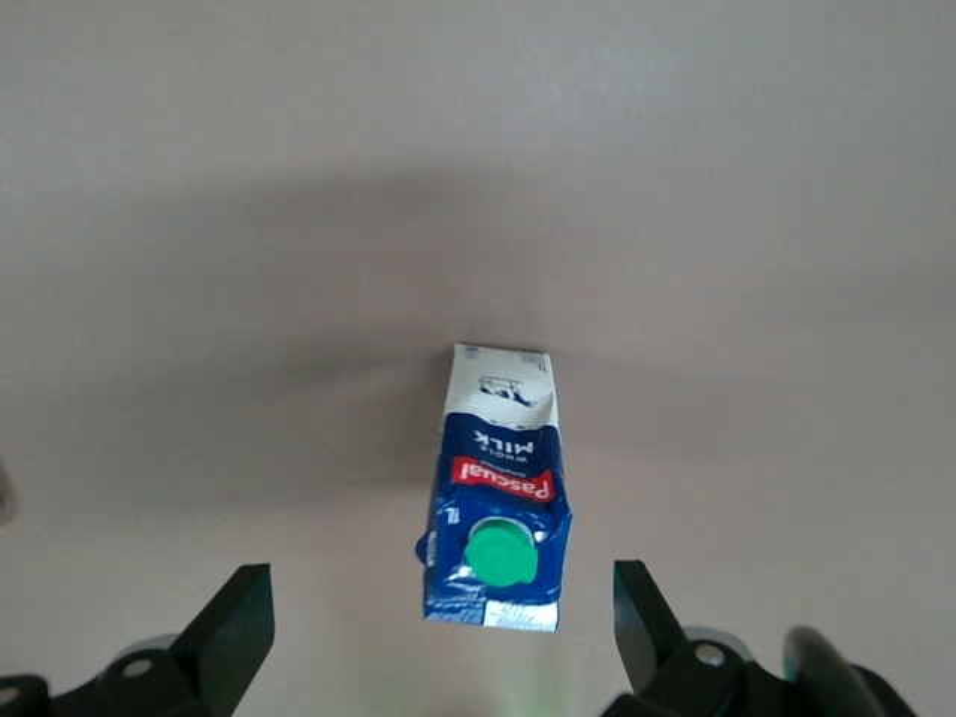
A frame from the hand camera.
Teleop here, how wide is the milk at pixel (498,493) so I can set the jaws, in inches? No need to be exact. Roughly 3 inches.
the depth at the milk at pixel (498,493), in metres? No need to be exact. Roughly 0.30 metres.
